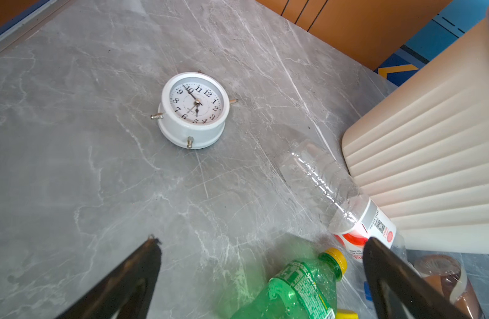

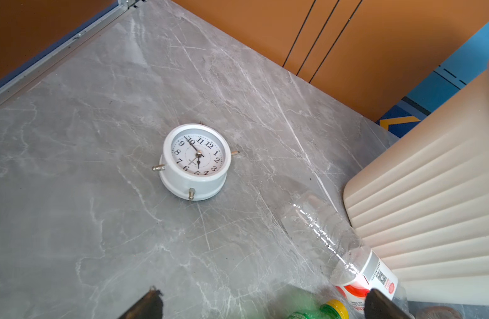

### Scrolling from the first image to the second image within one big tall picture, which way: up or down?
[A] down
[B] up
[B]

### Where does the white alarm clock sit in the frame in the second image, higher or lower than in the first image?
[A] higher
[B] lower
[B]

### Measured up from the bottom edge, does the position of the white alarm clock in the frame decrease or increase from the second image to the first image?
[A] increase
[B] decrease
[A]

